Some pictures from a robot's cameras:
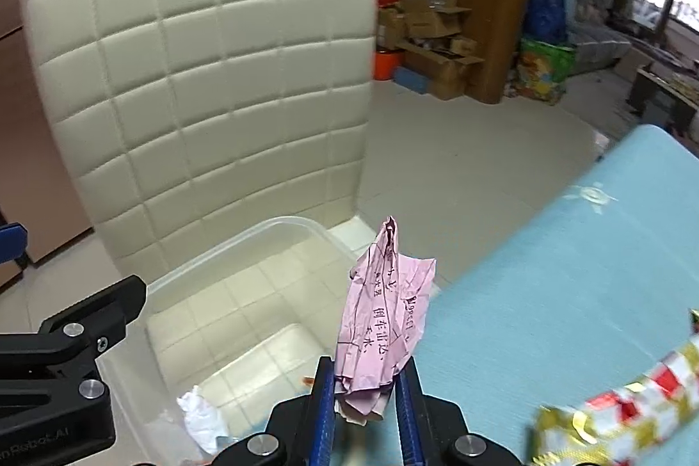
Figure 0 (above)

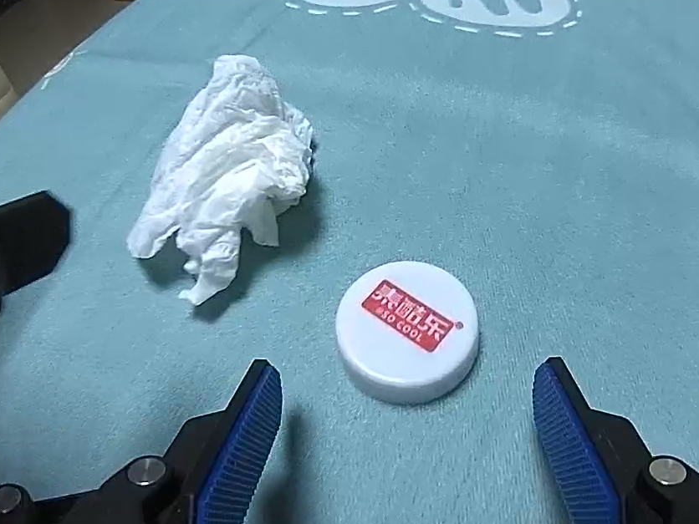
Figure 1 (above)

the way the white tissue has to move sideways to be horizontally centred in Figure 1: right.
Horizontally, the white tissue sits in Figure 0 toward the left.
